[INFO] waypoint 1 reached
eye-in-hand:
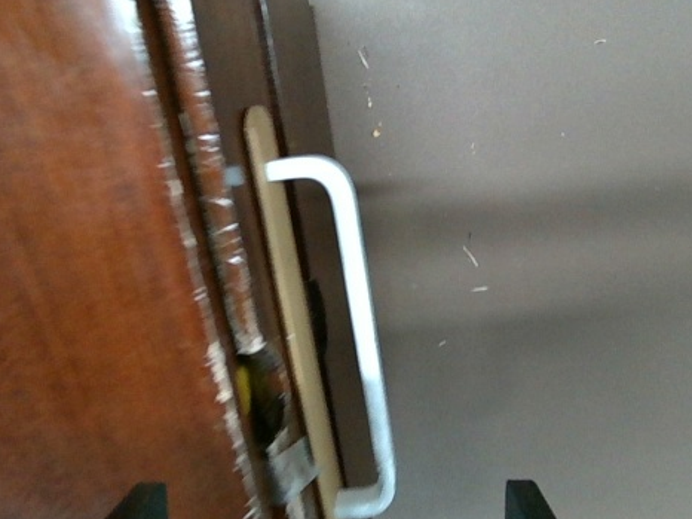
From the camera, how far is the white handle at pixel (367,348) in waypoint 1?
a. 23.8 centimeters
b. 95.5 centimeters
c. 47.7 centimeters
a

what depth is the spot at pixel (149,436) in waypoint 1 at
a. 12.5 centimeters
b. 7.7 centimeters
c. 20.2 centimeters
c

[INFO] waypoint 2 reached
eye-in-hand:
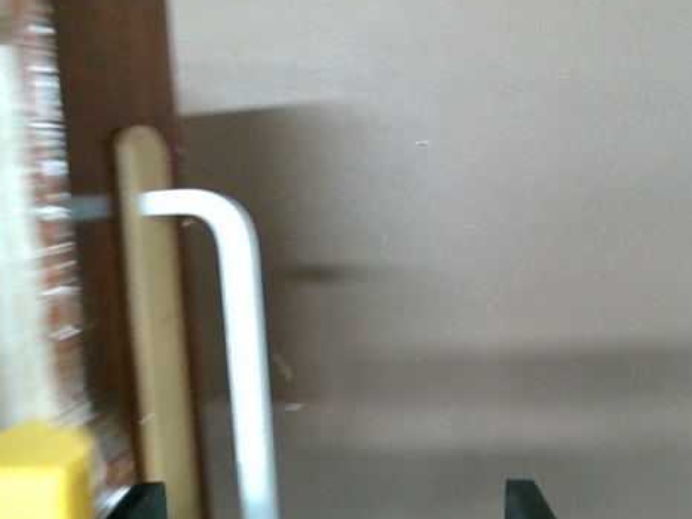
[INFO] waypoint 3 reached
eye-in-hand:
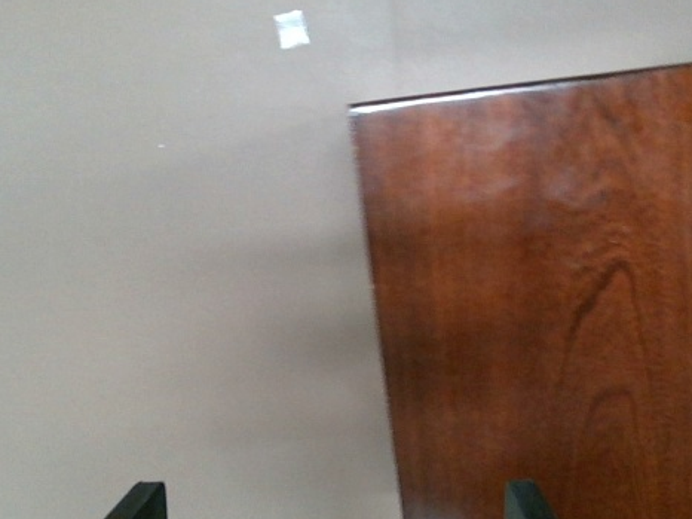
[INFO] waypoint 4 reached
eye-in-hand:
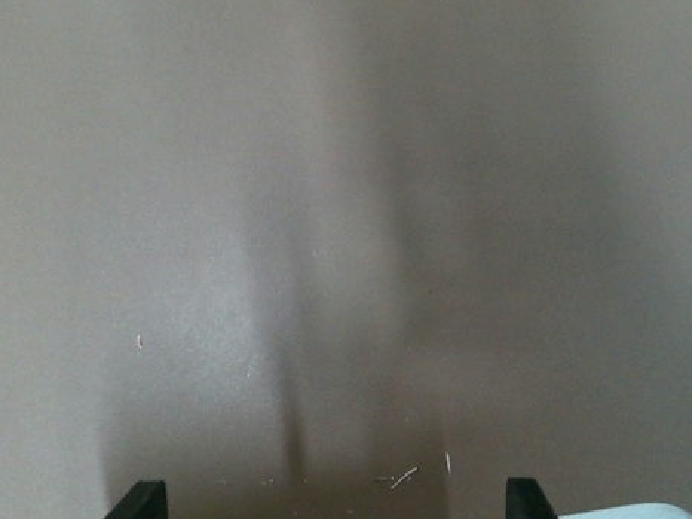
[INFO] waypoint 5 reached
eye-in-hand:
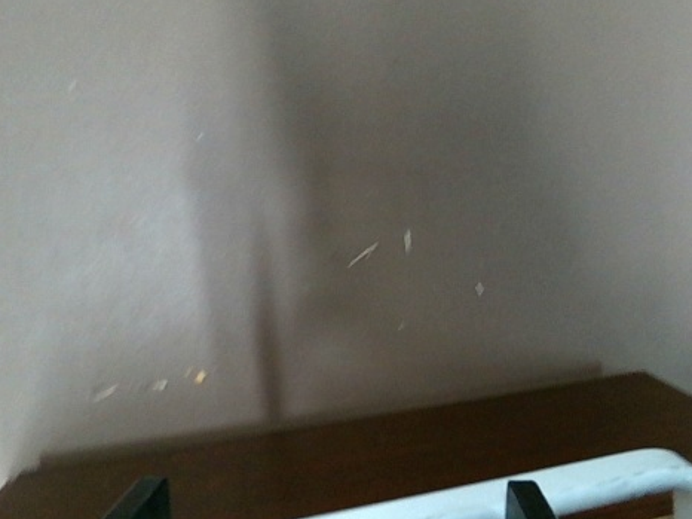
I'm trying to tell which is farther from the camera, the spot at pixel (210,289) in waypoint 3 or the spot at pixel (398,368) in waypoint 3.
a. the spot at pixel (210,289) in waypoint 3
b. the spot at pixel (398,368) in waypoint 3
a

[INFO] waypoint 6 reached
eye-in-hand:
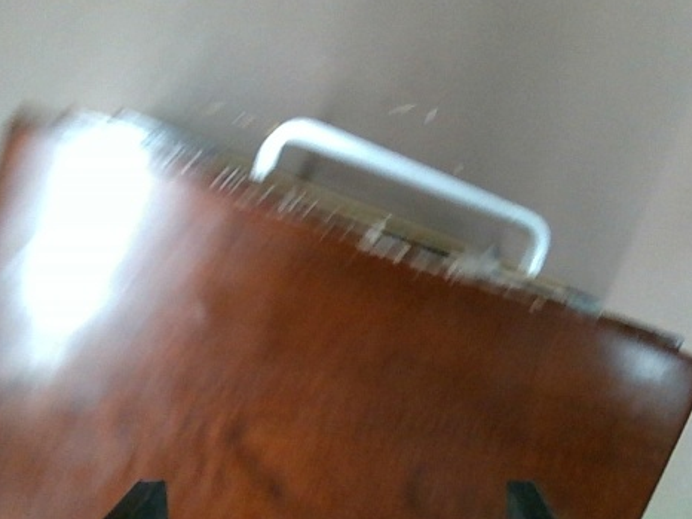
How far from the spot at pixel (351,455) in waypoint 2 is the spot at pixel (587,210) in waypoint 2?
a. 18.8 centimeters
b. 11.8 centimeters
a

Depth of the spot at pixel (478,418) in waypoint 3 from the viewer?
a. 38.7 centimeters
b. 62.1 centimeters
a

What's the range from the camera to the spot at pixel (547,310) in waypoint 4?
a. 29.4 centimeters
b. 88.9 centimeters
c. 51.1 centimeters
a

